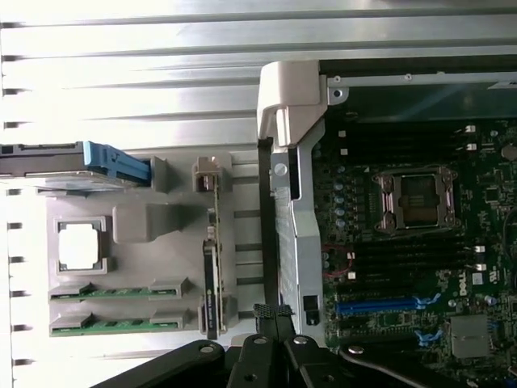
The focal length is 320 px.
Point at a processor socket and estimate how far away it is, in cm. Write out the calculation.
Position in the image: (417, 196)
Endpoints: (382, 202), (453, 198)
Span in pixels = √((453 − 382)² + (202 − 198)²) = 71 px
Actual span ≈ 8.5 cm
Depth = focal length × actual span ÷ span in pixels = 320 × 8.5 ÷ 71 = 38.3 cm
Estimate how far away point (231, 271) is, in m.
0.375
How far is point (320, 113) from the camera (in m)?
0.218
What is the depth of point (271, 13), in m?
0.389
